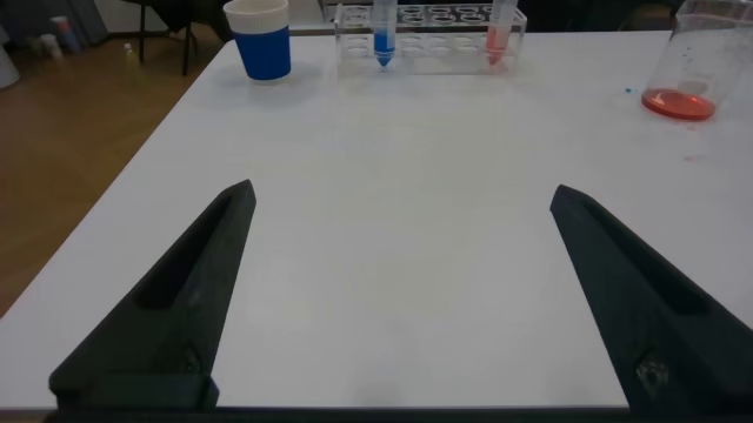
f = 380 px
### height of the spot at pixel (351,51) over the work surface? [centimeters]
2.8

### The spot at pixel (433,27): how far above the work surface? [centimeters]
4.7

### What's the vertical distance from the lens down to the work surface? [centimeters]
22.2

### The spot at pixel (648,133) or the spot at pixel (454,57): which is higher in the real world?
spot at pixel (454,57)

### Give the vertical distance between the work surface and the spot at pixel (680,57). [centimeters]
6.4

